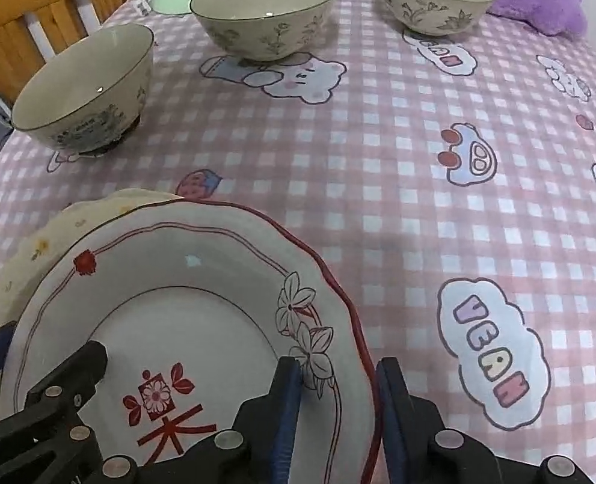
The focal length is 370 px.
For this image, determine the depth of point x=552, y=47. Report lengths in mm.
350 mm

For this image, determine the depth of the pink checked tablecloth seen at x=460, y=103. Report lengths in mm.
283 mm

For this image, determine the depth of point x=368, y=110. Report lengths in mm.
278 mm

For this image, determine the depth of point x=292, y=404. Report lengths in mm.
98 mm

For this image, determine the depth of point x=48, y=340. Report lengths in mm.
145 mm

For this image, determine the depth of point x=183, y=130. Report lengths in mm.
279 mm

